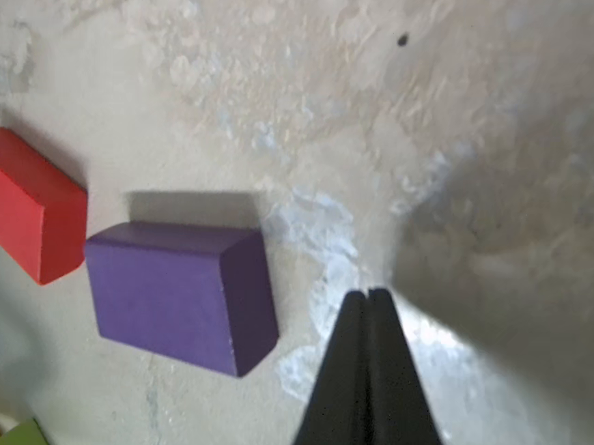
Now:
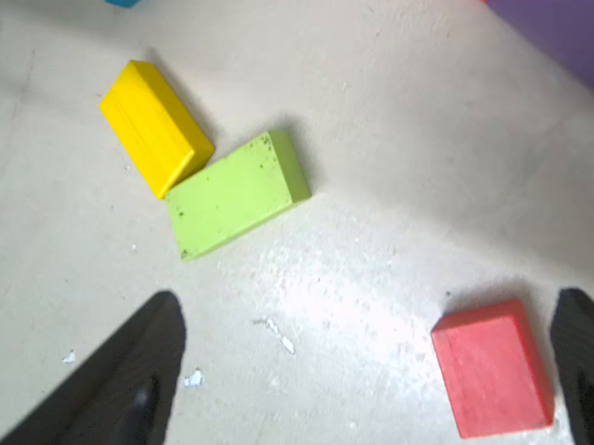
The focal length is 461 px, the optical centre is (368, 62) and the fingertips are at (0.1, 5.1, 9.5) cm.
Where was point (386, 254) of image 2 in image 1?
out of view
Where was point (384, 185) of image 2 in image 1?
out of view
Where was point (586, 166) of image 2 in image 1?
[181, 393]
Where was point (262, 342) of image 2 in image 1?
out of view
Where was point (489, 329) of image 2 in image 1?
out of view
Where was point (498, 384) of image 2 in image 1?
out of view
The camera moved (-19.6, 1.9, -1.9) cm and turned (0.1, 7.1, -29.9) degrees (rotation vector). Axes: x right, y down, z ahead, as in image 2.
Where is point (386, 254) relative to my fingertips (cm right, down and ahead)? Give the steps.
In image 1: out of view, so can't triangulate
Estimated depth ≈ 18.2 cm
Right of the camera ≈ 0.7 cm
Down from the camera ≈ 7.1 cm
Offset = (right, down, depth) − fingertips = (0.7, 7.1, 18.2) − (0.1, 5.1, 9.5) = (0.6, 2.0, 8.7) cm
Between the fingers? no
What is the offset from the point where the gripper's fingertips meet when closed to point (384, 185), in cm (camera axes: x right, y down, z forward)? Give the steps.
In image 1: out of view, so can't triangulate
Estimated depth ≈ 18.4 cm
Right of the camera ≈ 0.6 cm
Down from the camera ≈ 4.6 cm
Offset = (right, down, depth) − fingertips = (0.6, 4.6, 18.4) − (0.1, 5.1, 9.5) = (0.5, -0.5, 8.9) cm
Between the fingers? no
